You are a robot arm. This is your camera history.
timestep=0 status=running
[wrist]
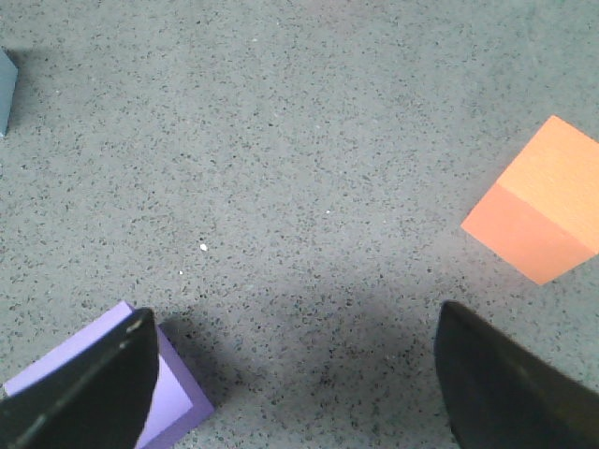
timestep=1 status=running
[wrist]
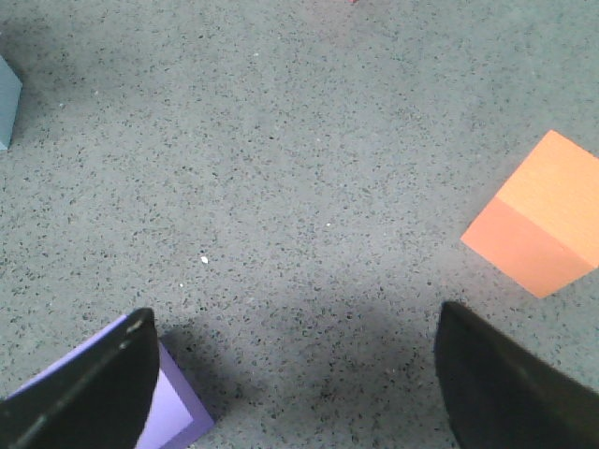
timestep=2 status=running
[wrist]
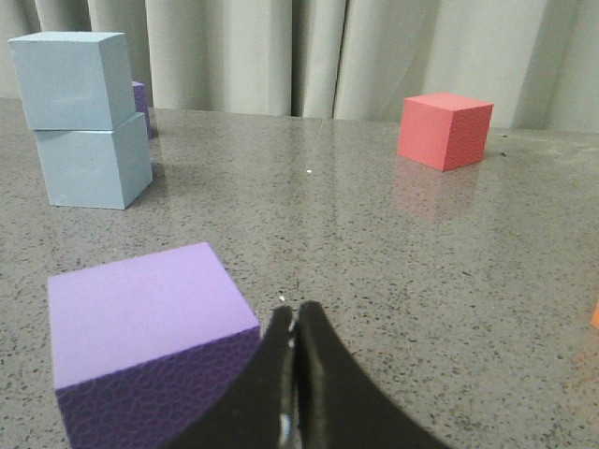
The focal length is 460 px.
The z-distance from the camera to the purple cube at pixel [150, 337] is 14.5 centimetres.
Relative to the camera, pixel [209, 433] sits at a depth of 6.5 centimetres.
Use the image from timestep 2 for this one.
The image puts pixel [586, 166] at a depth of 47.2 centimetres.
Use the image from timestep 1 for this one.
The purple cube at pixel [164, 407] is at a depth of 20.3 centimetres.
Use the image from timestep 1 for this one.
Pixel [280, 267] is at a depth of 29.3 centimetres.
